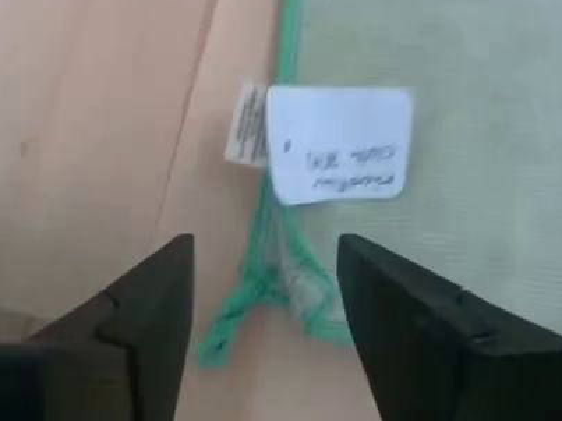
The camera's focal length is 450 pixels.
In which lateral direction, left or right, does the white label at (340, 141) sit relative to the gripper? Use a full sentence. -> From the hand's current position, the white label at (340, 141) is to the right.
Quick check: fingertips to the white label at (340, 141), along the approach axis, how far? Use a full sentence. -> Along where the gripper points, the separation between its tips and the white label at (340, 141) is 0.052 m.
